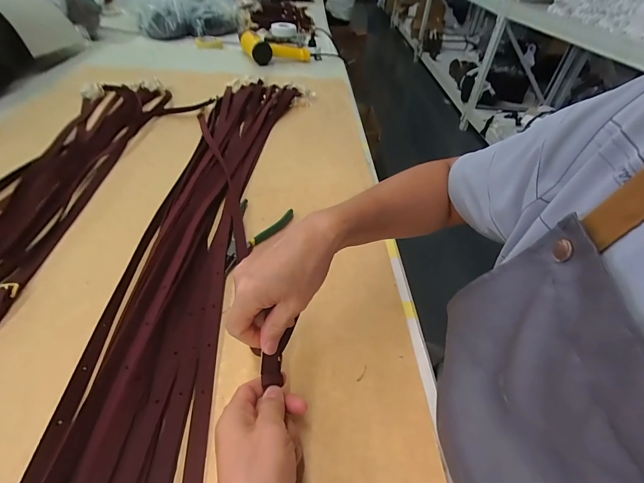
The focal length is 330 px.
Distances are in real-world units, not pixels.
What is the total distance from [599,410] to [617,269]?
74 mm

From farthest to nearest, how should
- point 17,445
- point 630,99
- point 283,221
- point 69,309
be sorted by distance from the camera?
1. point 283,221
2. point 69,309
3. point 17,445
4. point 630,99

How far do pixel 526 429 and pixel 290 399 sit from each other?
18.2 centimetres

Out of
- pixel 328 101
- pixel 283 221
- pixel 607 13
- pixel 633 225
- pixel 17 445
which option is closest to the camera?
pixel 633 225

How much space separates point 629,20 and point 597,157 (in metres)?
1.736

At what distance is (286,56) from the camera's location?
1125 mm

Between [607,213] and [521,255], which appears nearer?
[607,213]

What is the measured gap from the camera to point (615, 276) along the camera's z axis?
0.585ft

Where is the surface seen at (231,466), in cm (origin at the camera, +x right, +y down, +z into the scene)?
(-6.1, 15.2, 22.4)

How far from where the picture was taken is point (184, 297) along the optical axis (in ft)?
1.288

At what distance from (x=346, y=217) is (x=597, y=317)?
189mm

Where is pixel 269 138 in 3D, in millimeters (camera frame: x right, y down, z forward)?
(-118, -232, 748)

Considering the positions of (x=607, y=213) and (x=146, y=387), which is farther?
(x=146, y=387)

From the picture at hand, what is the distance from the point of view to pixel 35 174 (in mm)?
583

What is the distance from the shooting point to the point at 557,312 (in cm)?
20.6

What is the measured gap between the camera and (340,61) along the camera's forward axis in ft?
3.978

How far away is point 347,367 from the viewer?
354 mm

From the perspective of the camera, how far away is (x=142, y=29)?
1296mm

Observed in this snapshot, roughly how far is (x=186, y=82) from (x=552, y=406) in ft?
3.453

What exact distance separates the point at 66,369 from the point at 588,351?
0.441 meters

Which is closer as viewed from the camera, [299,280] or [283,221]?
[299,280]

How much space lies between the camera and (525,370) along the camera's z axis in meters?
0.215

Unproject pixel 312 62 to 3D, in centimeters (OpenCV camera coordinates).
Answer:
(-3.6, -65.5, 121.8)
